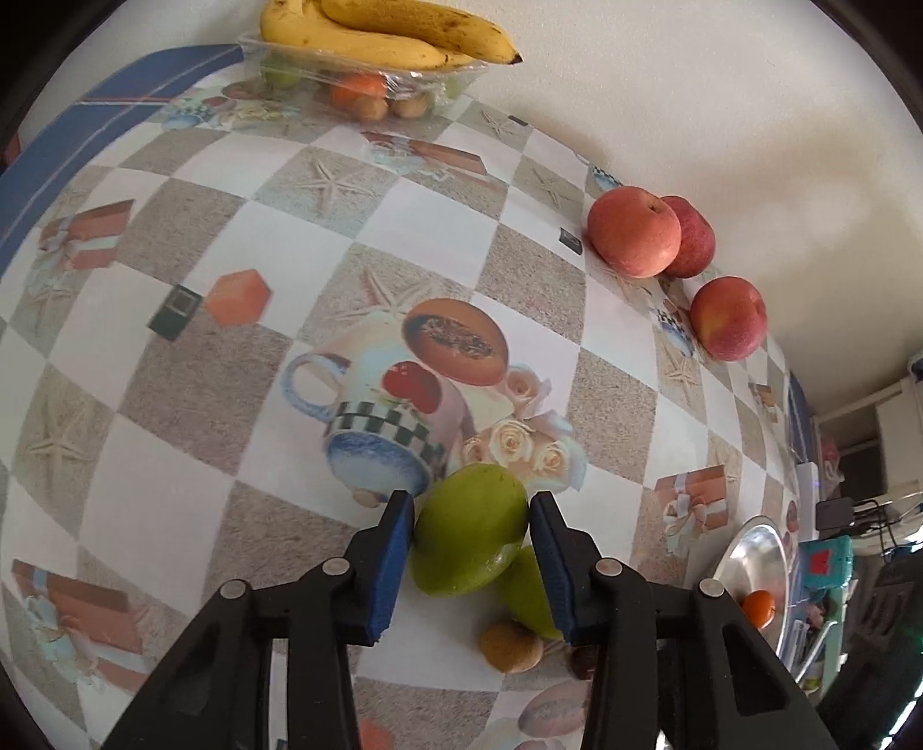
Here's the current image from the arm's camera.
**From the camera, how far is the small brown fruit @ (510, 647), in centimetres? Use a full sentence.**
The depth of the small brown fruit @ (510, 647) is 12 centimetres.

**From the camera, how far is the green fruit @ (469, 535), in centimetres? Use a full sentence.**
The depth of the green fruit @ (469, 535) is 11 centimetres.

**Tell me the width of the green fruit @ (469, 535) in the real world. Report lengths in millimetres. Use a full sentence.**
The breadth of the green fruit @ (469, 535) is about 37 millimetres.

